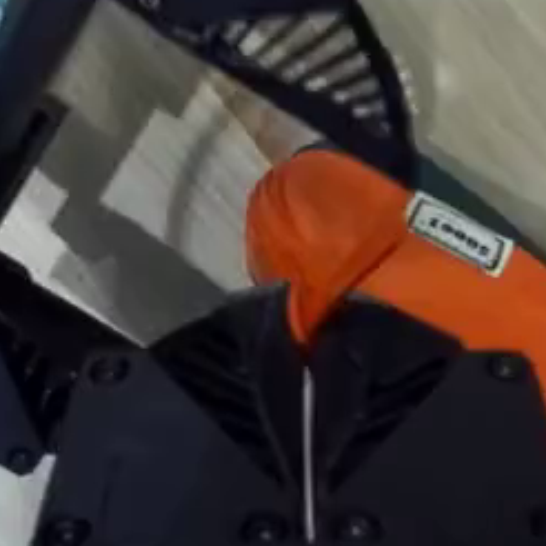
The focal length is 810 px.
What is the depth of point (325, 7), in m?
0.196
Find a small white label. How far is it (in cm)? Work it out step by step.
Location: (440, 225)
Endpoints: (409, 207), (506, 261)
Size in the image = sqrt((506 - 409)**2 + (261 - 207)**2) = 111 px
Actual size ~ 3.6 cm
Depth = focal length * actual size / size in the image = 810 * 3.6 / 111 = 26.3 cm
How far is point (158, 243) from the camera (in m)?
0.333
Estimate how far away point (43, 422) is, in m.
0.239
